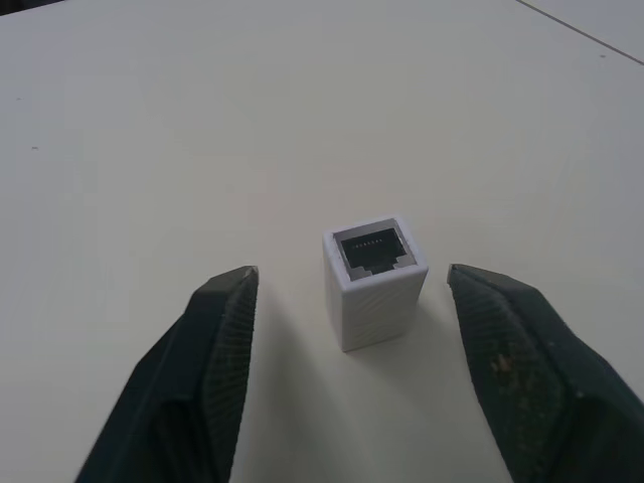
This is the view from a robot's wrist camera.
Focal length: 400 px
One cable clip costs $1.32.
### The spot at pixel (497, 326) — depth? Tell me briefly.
Its depth is about 7.4 centimetres.

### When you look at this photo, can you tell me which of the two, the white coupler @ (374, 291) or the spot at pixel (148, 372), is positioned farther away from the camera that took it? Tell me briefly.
It would be the white coupler @ (374, 291).

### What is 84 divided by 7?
84 divided by 7 is 12.

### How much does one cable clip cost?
One cable clip costs $1.32.

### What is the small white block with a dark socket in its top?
An Ethernet coupler

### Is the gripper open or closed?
Open

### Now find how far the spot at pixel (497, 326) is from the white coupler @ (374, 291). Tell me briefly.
Just about 2.5 centimetres.

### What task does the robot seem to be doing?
The gripper seems to be getting ready to pick up the small white item standing on the table.

